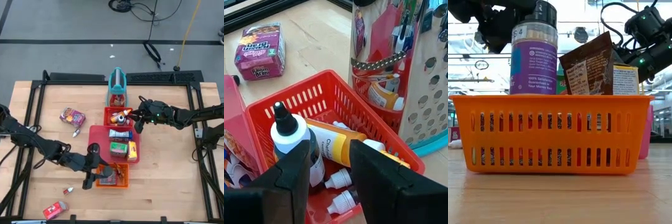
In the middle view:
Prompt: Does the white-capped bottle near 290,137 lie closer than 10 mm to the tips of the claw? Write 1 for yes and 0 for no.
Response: 0

